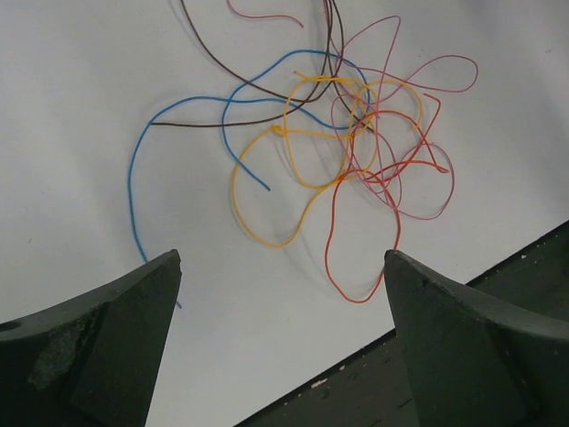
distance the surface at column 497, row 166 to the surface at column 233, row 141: 0.260 meters.
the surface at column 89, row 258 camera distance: 0.287 meters.
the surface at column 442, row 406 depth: 0.096 meters.
